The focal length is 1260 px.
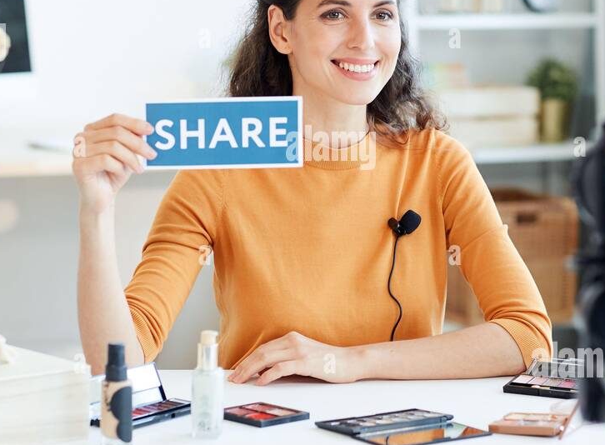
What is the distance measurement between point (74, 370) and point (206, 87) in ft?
8.81

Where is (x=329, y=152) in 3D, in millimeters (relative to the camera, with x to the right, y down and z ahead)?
(47, -120, 2179)

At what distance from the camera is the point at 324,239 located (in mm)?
2107

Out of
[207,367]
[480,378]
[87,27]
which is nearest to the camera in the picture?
[207,367]

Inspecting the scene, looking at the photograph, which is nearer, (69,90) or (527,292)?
(527,292)

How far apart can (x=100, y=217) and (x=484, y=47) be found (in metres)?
2.94

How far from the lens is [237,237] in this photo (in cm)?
211

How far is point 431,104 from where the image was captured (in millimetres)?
2324

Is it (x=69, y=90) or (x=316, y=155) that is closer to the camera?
(x=316, y=155)

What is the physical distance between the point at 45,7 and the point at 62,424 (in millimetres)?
2764

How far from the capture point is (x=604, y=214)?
39.1 inches

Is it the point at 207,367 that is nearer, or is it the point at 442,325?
the point at 207,367

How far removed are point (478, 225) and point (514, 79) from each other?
2594 millimetres

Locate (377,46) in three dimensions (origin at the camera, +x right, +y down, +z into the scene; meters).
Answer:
(0.13, -0.30, 2.11)

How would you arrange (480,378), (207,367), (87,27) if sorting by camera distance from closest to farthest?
(207,367), (480,378), (87,27)

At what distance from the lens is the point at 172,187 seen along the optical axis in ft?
6.97

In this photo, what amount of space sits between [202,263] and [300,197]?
0.20m

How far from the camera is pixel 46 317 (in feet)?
13.8

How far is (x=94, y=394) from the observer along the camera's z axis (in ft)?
5.44

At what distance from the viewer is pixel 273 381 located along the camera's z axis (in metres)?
1.83

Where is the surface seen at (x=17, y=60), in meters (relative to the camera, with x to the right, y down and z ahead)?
(-0.84, -0.48, 3.70)

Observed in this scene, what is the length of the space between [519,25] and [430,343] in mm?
2520

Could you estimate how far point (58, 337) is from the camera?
13.8ft
